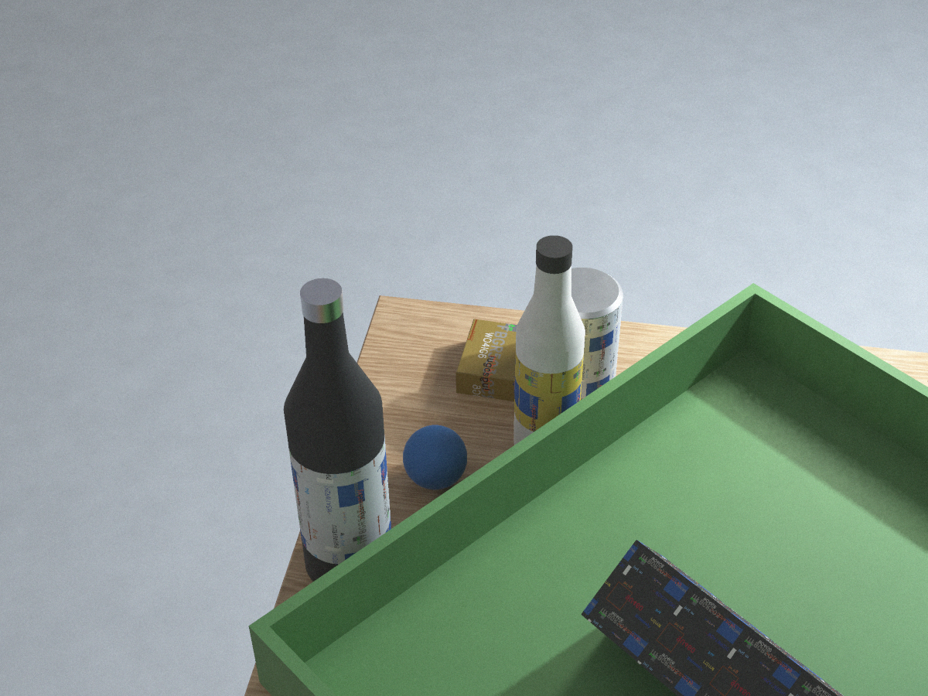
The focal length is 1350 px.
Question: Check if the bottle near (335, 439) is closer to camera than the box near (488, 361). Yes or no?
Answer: yes

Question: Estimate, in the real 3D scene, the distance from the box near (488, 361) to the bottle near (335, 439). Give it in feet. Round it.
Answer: 1 ft

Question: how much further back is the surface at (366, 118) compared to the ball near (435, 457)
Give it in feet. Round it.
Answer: 5 ft

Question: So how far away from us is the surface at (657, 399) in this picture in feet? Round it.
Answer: 4 ft

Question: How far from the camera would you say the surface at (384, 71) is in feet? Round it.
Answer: 10 ft

